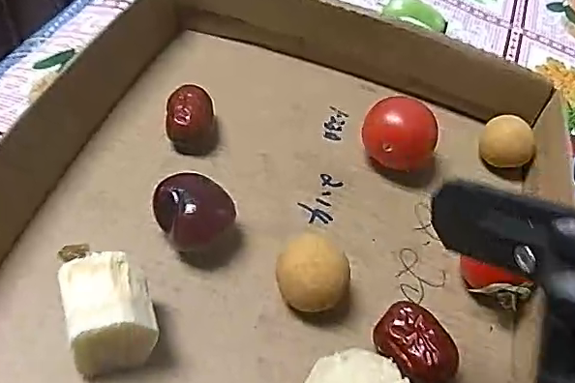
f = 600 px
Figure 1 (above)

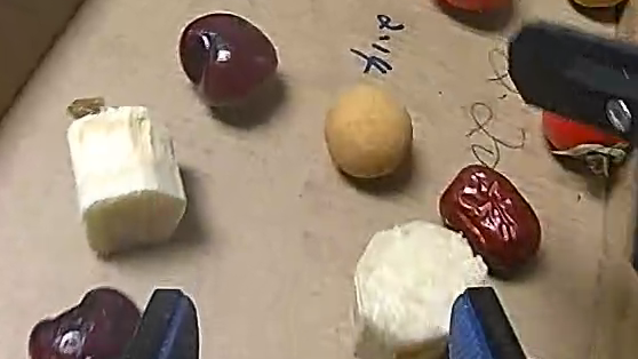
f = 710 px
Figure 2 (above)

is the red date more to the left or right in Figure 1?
right
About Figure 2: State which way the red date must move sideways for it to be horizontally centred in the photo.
left
